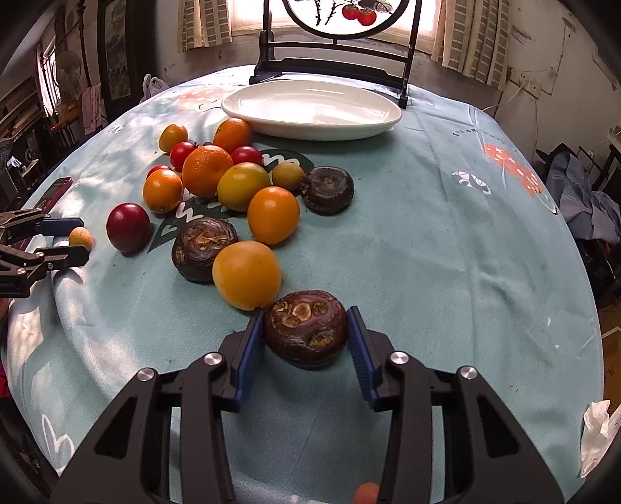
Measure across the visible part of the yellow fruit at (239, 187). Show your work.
Actual span ≈ 4.0 cm
Endpoints: (223, 205), (259, 165)
Apparent span = √((259 - 223)² + (205 - 165)²) = 54 px
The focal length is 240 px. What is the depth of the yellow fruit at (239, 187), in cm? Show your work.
Depth = focal length × actual span / apparent span = 240 × 4.0 / 54 = 17.8 cm
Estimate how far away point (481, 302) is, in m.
0.14
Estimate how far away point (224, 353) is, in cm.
8.2
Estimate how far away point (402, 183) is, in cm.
21.9
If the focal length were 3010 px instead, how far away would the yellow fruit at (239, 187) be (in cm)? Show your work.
Depth = focal length × actual span / apparent span = 3010 × 4.0 / 54 = 223.0 cm
